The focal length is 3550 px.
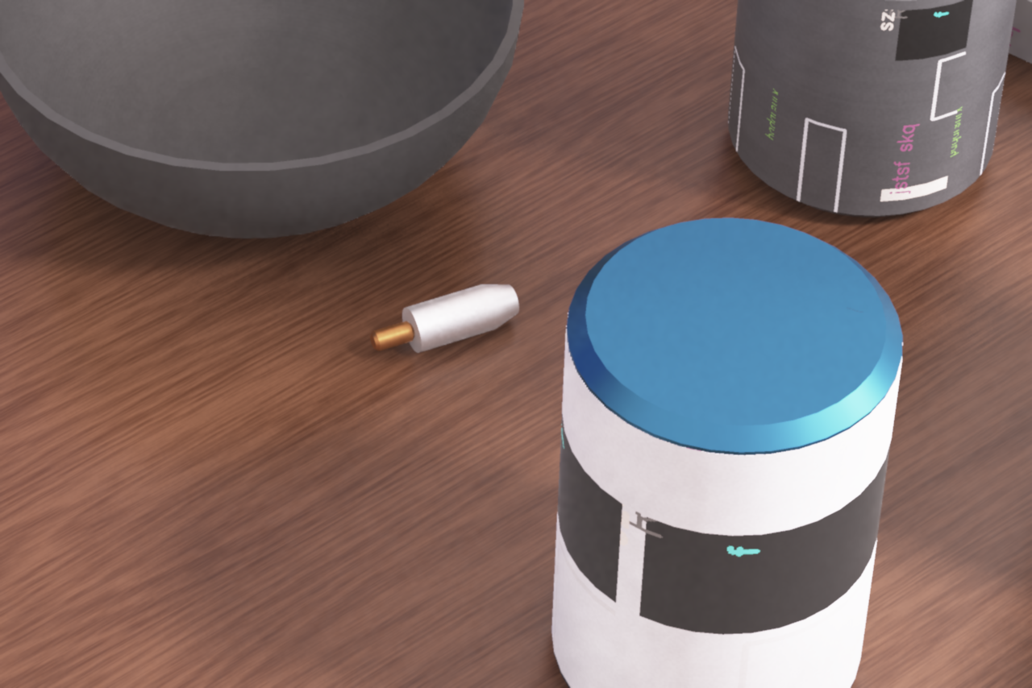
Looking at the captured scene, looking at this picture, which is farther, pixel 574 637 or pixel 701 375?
pixel 574 637

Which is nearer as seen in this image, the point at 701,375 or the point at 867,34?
the point at 701,375

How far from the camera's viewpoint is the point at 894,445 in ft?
2.969

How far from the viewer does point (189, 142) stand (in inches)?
38.45

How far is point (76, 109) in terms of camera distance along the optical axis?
3.191 feet

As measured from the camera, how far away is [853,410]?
0.761 m

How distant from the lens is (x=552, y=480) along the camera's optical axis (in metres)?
0.893

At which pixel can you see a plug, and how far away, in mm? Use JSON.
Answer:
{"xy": [450, 318], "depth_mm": 919}

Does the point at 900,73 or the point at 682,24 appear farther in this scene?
the point at 682,24

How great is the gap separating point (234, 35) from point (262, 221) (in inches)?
4.36

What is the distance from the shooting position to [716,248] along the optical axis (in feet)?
2.605

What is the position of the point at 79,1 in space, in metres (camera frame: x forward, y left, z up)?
(0.988, 0.122, 0.096)

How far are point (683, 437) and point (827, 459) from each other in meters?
0.033

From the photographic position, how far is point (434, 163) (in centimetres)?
92.4

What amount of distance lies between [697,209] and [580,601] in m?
0.185

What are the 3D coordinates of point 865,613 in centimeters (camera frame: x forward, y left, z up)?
(83.1, -8.2, -6.3)

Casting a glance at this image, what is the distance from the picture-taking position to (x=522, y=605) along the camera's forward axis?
86.3cm

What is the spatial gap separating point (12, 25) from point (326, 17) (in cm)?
9.5
